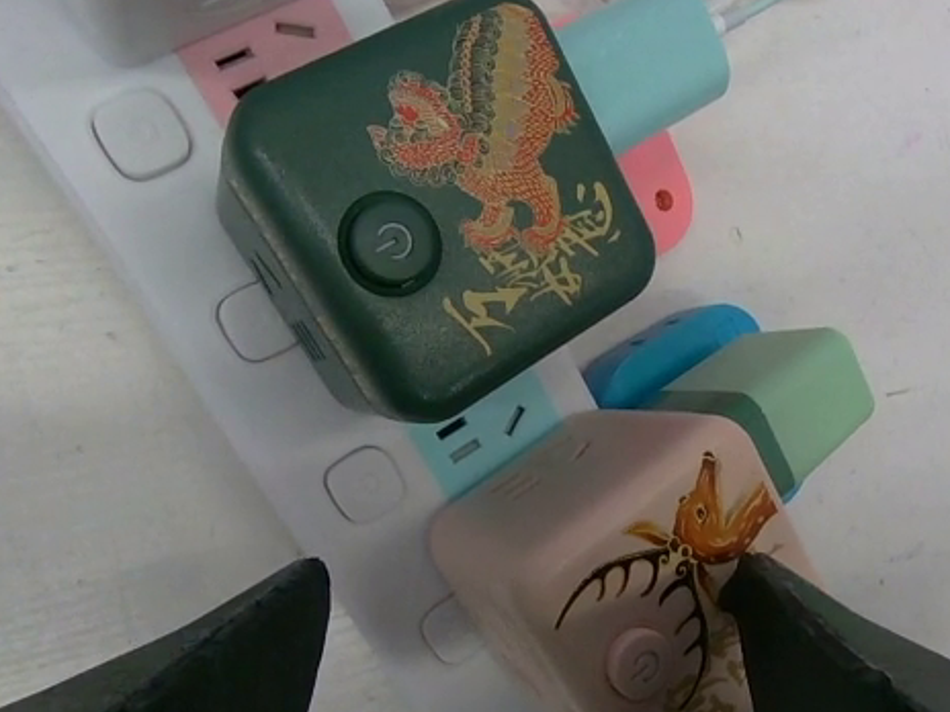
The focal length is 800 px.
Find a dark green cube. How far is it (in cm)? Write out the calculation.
Location: (422, 248)
Edge pixels: (345, 47), (513, 375)
Size in the image = sqrt((513 - 345)**2 + (375 - 47)**2) = 369 px
Real size ~ 5.5 cm
Depth = focal length * real size / size in the image = 800 * 5.5 / 369 = 11.9 cm
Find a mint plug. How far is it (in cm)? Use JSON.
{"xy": [789, 402], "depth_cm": 17.5}
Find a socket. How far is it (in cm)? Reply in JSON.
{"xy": [177, 217], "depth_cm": 17.2}
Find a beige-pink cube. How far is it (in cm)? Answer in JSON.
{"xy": [605, 557], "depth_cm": 13.9}
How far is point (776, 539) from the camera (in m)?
0.153
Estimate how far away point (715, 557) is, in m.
0.147
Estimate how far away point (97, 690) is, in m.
0.087
